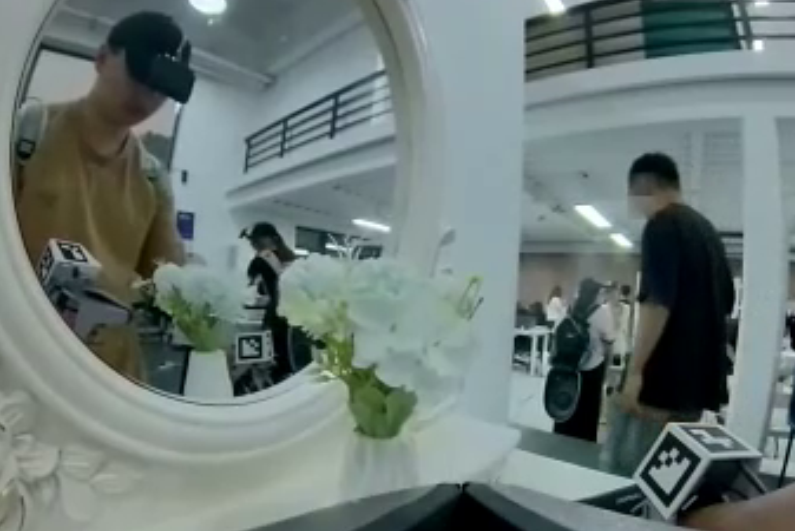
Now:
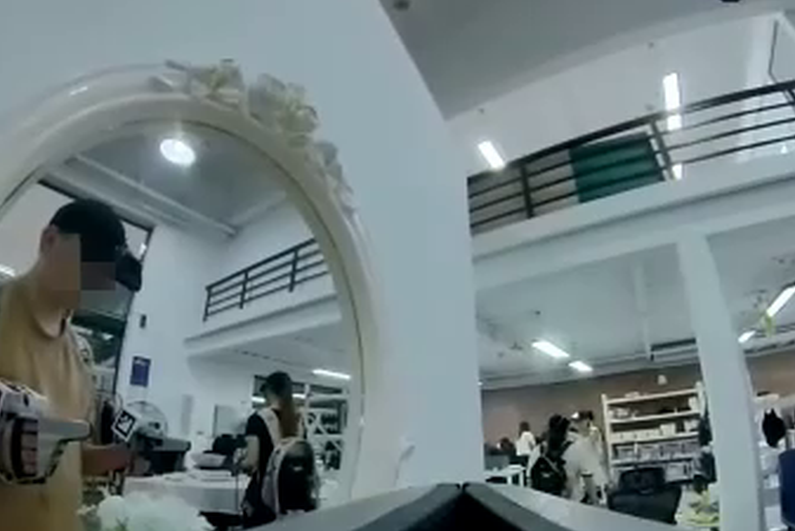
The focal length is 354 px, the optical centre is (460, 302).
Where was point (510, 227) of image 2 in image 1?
[568, 76]
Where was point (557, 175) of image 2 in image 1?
[625, 27]
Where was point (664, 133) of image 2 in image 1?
[747, 1]
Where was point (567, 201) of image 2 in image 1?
[632, 55]
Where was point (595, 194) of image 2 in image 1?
[664, 52]
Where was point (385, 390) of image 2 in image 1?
[432, 173]
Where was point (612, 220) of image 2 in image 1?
[678, 83]
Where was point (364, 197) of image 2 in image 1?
out of view
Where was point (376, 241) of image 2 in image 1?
[430, 32]
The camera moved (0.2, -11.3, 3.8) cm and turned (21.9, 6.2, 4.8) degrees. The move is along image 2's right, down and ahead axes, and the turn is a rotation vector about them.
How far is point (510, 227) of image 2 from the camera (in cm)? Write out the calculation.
Same point in image 1: (568, 76)
Lens distortion: too large to triangulate
Depth ~ 306.1 cm
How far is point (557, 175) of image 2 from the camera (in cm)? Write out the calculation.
Same point in image 1: (625, 27)
Lens distortion: too large to triangulate
Depth ~ 324.9 cm
